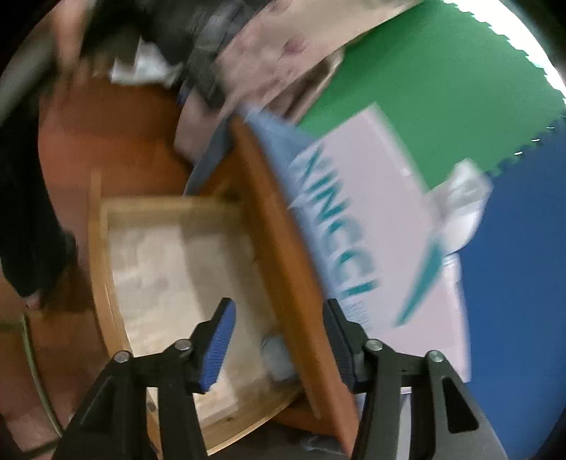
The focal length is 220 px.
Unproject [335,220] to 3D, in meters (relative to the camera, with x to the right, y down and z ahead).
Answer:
(0.055, -0.023, 0.206)

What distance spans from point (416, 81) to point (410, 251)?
2.037 ft

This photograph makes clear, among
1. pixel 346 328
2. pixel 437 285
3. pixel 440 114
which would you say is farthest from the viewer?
pixel 440 114

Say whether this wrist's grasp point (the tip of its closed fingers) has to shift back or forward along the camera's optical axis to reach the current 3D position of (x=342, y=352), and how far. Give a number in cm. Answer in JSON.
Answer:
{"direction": "back", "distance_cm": 5.0}

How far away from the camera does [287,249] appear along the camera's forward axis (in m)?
0.20

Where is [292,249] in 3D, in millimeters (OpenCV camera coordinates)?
(11, 5, 199)

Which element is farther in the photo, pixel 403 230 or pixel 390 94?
pixel 390 94

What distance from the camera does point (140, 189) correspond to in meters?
0.56

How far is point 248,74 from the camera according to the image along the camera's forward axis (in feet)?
1.65

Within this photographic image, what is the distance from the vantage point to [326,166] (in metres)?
0.21

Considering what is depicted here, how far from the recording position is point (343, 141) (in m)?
0.20

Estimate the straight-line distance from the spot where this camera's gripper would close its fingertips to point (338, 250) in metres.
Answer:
0.10

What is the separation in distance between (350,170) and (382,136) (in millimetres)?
47

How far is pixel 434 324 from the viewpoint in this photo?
14.0 cm

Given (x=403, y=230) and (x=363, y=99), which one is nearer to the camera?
(x=403, y=230)

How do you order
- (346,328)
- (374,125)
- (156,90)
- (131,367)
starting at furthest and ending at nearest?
1. (156,90)
2. (374,125)
3. (346,328)
4. (131,367)

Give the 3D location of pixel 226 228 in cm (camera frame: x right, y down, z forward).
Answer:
(-10.2, -3.0, 40.8)

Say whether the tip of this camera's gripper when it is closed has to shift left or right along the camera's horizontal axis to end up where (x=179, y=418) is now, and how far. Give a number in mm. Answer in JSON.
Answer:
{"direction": "left", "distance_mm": 29}

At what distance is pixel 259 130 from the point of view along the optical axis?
21.6 cm

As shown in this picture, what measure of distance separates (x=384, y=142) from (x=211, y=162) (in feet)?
0.82

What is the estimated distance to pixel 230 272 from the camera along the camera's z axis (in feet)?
1.25

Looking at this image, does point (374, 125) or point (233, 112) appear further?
point (233, 112)

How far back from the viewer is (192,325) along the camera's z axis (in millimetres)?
296

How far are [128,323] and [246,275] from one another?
23.0cm

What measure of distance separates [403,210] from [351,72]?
2.290ft

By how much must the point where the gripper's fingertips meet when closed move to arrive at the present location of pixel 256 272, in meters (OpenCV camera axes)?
(-0.046, 0.019, 0.289)

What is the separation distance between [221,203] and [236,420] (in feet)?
1.18
